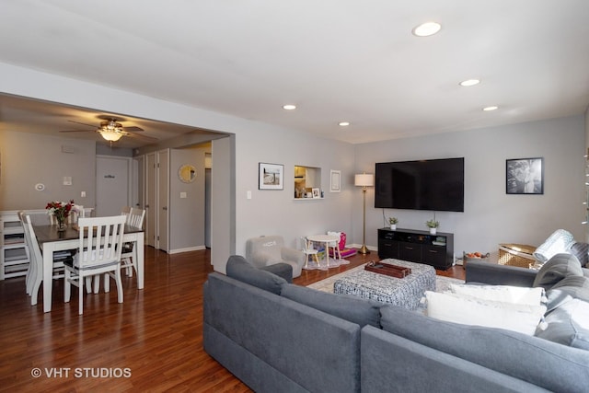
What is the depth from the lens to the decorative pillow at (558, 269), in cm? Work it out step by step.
Edge pixels: (532, 286), (582, 267)
Actual span across the line of sight ≈ 37.8 cm
Span in pixels = √((582 - 532)² + (286 - 267)²) = 53 px
Focal length ≈ 300 px
Depth = focal length · actual span / span in pixels = 300 · 37.8 / 53 = 214.0 cm
